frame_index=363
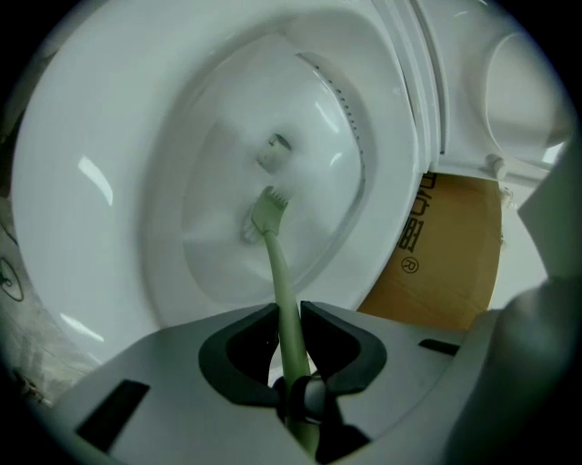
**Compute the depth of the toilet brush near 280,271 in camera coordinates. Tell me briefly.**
12.1 cm.

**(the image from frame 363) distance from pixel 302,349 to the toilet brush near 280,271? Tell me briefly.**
6.6 cm or so.

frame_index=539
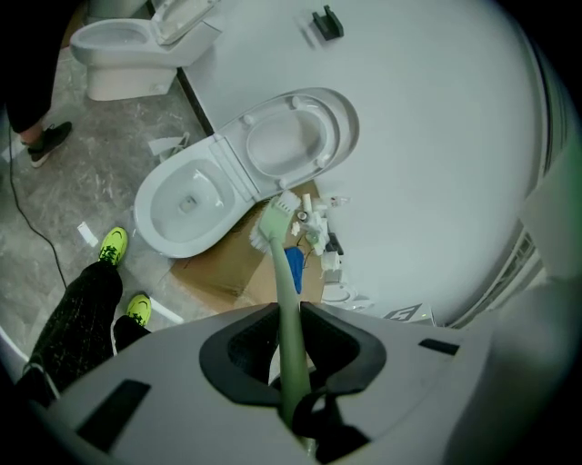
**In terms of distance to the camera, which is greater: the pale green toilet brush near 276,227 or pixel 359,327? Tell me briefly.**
It would be the pale green toilet brush near 276,227.

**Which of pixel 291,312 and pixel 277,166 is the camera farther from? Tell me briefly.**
It's pixel 277,166.

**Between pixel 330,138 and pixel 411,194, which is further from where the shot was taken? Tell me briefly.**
Pixel 411,194 lies farther out.

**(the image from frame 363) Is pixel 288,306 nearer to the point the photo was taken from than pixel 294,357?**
no

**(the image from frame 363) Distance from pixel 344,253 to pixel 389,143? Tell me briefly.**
It comes to 22.2 cm.

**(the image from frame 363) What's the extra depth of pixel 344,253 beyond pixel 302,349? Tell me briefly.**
Around 15.4 cm, I think.

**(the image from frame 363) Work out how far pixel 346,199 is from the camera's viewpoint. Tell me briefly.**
Estimated at 29.6 cm.

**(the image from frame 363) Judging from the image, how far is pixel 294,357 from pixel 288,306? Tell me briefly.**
Best guess: 3.9 cm.

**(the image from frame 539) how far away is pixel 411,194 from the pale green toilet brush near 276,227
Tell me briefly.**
Just about 69.1 cm.

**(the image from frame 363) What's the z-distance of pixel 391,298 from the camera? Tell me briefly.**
I'd say 21.5 cm.

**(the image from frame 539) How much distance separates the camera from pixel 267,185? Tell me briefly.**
Looks like 47.7 cm.

